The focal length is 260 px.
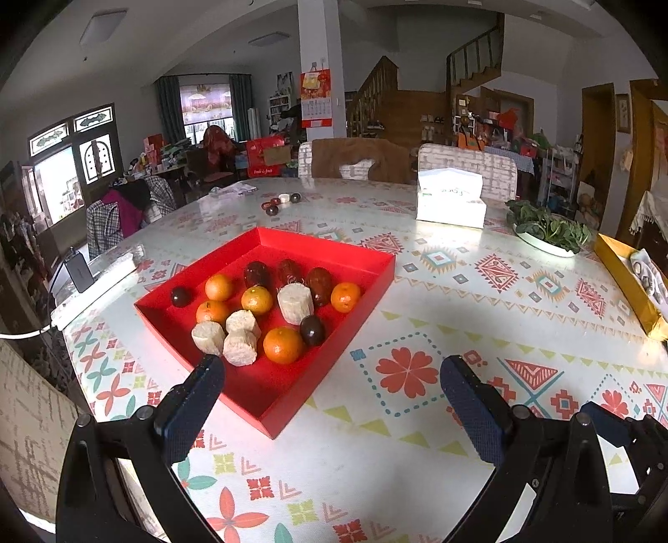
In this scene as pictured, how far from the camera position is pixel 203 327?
0.694 feet

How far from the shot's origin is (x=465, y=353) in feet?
0.688

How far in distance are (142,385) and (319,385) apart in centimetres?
18.0

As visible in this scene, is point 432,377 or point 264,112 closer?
point 432,377

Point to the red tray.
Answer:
(378,267)

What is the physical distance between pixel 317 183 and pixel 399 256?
19.46 inches

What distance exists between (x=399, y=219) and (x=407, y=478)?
0.440m

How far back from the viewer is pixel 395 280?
31.2cm

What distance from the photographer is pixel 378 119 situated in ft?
10.999

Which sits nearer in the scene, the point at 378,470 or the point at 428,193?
the point at 378,470

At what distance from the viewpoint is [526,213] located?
405mm

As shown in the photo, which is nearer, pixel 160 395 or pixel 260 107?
pixel 160 395

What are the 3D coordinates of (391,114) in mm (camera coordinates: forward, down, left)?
(3265, -2552, -890)

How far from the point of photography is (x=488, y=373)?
188mm

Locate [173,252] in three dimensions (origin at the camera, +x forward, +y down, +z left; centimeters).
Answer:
(43.0, -5.6, 31.2)

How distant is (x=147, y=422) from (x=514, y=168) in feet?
3.643

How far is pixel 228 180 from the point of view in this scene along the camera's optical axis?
10.061ft

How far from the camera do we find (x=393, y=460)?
0.141 meters
